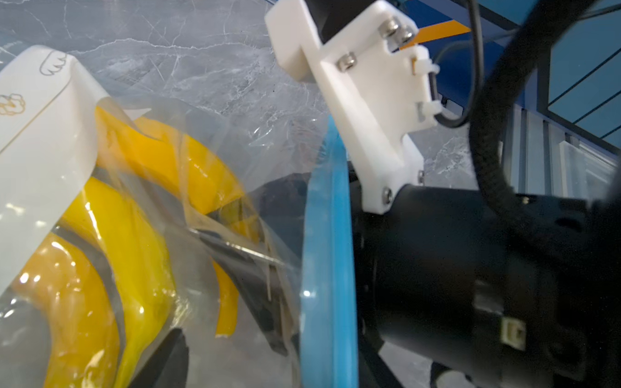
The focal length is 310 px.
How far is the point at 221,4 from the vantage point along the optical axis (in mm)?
349

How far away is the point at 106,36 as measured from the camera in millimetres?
268

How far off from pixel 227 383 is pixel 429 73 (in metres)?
0.184

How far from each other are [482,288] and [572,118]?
1.438 ft

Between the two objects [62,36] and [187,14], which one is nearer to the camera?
[62,36]

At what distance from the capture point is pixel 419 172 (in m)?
0.143

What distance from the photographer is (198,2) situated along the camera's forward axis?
1.105 feet

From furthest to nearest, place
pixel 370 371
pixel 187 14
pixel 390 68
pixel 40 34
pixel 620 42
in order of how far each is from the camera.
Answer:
pixel 620 42
pixel 187 14
pixel 40 34
pixel 390 68
pixel 370 371

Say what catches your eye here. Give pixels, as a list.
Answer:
- blue zip strip (329, 281)

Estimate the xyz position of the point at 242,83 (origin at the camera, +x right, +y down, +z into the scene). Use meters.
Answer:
(-0.070, -0.106, 0.300)

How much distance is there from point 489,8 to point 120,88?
1.351 feet

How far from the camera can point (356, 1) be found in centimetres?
11.3

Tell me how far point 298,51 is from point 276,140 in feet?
0.512

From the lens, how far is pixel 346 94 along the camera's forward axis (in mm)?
121

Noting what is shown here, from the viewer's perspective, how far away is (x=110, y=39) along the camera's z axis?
0.268 metres

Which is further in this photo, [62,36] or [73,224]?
[62,36]

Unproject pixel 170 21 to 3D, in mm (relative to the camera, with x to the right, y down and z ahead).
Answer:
(-154, -178, 307)

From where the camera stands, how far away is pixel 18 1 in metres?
0.251
